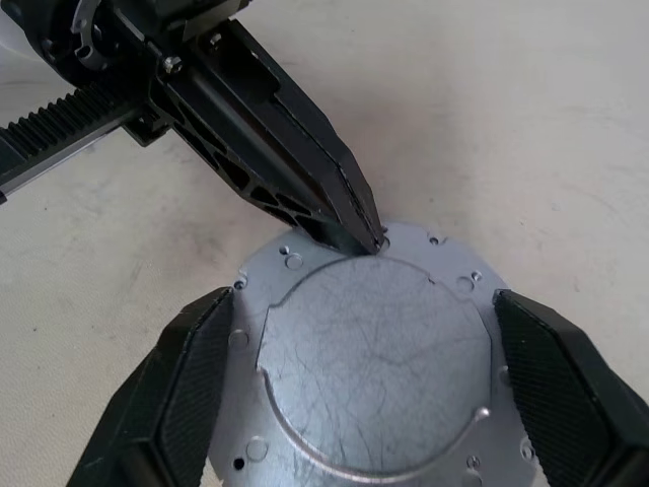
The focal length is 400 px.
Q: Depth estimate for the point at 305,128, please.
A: 10.4 centimeters
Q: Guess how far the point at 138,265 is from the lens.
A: 14.7 centimeters
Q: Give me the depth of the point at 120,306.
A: 13.9 centimeters
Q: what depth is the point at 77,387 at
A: 12.7 centimeters
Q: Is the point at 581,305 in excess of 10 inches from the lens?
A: nope
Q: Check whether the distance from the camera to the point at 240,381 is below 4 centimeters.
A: nope
